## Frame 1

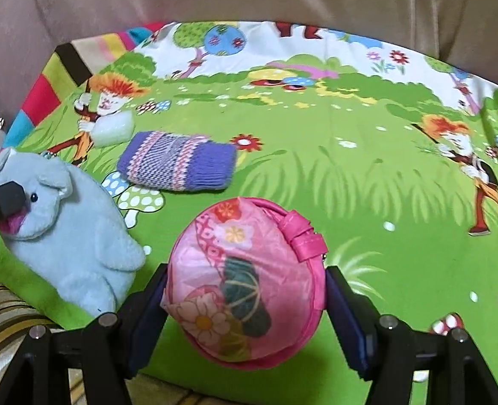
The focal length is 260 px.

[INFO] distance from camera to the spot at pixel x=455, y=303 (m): 0.17
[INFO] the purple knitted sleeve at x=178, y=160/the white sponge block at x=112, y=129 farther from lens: white sponge block
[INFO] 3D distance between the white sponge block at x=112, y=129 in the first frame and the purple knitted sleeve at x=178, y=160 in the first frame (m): 0.14
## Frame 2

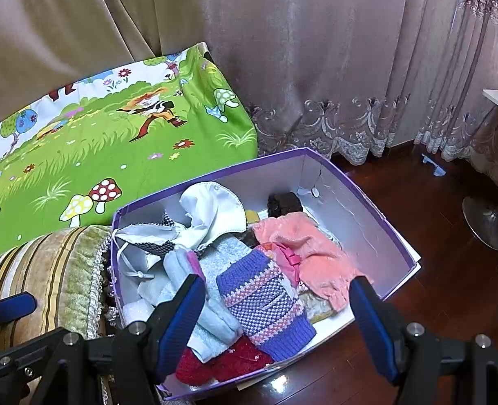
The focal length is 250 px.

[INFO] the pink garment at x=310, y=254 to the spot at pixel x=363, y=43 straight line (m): 0.80
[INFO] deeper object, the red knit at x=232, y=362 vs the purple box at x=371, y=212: purple box
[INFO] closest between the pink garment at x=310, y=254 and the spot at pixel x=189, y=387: spot at pixel x=189, y=387
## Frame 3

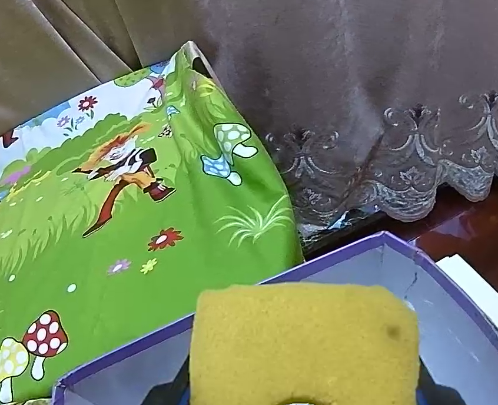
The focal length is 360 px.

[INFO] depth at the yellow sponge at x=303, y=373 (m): 0.08
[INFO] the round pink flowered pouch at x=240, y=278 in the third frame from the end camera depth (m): 0.10
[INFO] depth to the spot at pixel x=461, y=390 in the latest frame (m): 0.22
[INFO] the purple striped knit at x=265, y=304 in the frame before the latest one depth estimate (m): 0.26
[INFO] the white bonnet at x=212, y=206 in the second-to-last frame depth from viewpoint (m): 0.33
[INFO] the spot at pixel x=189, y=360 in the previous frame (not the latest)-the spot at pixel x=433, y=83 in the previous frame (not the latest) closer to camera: spot at pixel x=189, y=360 in the previous frame (not the latest)
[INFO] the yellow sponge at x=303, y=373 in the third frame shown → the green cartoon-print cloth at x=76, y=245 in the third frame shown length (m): 0.35
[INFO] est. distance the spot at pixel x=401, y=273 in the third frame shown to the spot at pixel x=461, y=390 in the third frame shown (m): 0.11
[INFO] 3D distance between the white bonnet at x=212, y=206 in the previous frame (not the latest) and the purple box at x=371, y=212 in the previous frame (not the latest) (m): 0.21
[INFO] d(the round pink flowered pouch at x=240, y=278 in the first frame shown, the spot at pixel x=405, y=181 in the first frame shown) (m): 0.25
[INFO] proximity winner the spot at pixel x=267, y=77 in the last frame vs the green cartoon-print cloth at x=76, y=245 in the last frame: green cartoon-print cloth at x=76, y=245 in the last frame
